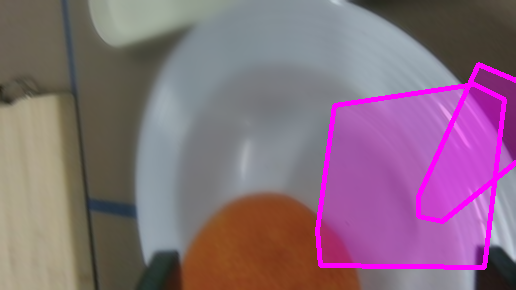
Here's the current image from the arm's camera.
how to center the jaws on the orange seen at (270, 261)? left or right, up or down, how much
Left 1.9 centimetres, down 1.2 centimetres
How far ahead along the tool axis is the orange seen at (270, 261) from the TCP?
~2.3 centimetres
